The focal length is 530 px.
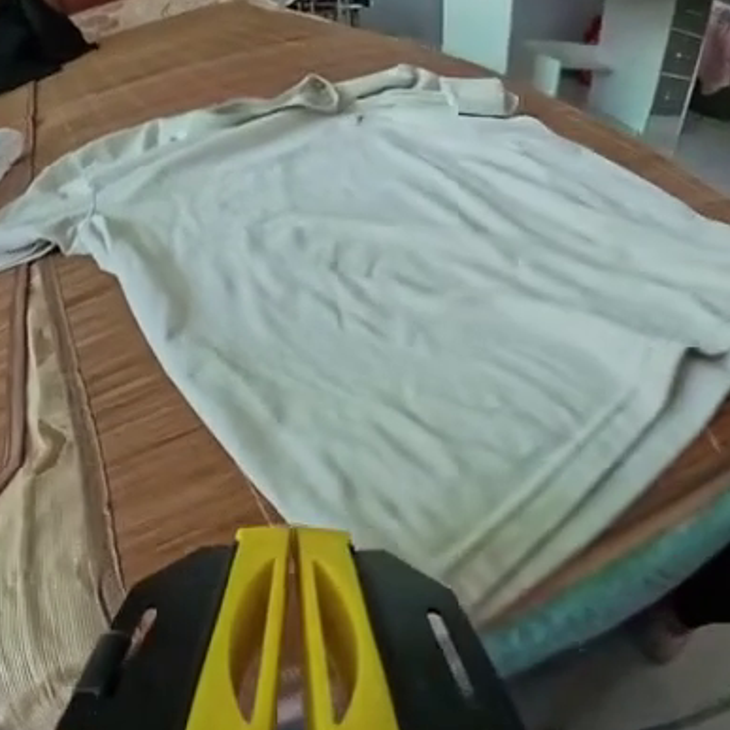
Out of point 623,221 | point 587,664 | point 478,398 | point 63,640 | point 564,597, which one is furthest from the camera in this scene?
point 587,664

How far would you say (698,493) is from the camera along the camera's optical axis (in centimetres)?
27.9

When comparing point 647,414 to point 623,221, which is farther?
point 623,221

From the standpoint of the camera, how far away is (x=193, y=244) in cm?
47.1

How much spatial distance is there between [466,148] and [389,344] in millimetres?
376

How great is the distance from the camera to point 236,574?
0.315 feet

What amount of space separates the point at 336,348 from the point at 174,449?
0.407ft

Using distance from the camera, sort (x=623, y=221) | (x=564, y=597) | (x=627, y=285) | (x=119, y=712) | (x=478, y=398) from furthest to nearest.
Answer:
(x=623, y=221), (x=627, y=285), (x=478, y=398), (x=564, y=597), (x=119, y=712)

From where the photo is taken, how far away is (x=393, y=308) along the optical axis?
390 millimetres

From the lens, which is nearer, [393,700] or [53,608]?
[393,700]

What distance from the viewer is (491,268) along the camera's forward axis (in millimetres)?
434

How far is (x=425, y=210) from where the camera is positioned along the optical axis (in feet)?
1.68

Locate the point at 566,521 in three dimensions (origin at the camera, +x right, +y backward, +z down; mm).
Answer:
(101, -249, 71)

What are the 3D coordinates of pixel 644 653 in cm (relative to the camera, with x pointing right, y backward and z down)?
(49.4, -75.4, 44.0)

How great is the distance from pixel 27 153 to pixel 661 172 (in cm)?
89.6

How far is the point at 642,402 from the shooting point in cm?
29.7

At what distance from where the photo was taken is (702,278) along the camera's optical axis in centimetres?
43.3

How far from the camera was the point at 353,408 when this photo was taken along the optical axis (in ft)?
1.01

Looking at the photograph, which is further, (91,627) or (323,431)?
(323,431)

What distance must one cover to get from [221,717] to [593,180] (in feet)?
2.10

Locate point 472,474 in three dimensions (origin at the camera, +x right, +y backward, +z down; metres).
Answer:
(0.055, -0.265, 0.053)

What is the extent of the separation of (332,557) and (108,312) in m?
0.38

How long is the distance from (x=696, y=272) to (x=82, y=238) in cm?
55.7
